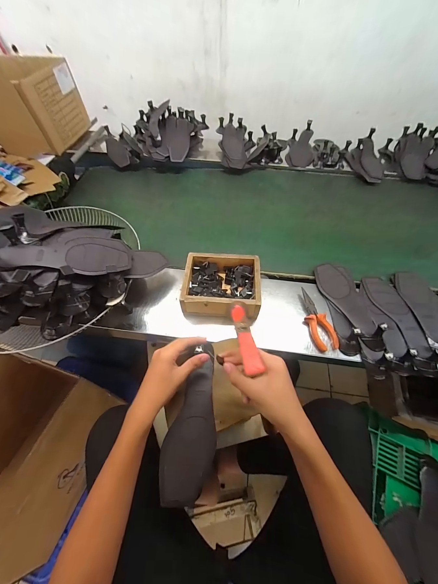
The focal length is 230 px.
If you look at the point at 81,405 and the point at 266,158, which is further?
the point at 266,158

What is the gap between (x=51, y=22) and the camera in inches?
52.45

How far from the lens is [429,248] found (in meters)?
0.733

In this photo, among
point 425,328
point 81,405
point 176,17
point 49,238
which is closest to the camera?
point 49,238

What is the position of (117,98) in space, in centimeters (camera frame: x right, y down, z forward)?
(-71.7, -135.9, 163.6)

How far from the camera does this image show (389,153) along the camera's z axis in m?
0.974

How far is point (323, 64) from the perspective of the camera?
4.591 feet

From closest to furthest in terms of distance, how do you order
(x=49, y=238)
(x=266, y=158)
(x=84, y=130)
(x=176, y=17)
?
(x=49, y=238) → (x=266, y=158) → (x=84, y=130) → (x=176, y=17)

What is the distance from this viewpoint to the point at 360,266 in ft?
2.122

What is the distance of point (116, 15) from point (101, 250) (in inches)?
70.05

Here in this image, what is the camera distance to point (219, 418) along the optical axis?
408 millimetres

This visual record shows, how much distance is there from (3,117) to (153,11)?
3.344 ft

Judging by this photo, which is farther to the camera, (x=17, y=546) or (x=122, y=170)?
(x=122, y=170)

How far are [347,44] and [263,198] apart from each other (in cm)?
133.2

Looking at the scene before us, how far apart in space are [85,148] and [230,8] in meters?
1.111

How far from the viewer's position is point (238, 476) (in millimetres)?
1030

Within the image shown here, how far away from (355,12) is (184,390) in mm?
2029

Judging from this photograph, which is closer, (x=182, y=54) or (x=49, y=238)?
(x=49, y=238)

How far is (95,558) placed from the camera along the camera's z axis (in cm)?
29.3

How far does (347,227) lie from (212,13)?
4.733 feet

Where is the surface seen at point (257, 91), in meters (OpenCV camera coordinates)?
(0.244, -1.264, 1.463)

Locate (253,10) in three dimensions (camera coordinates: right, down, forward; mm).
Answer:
(177, -1453, 1199)

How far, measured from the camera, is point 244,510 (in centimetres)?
75.2
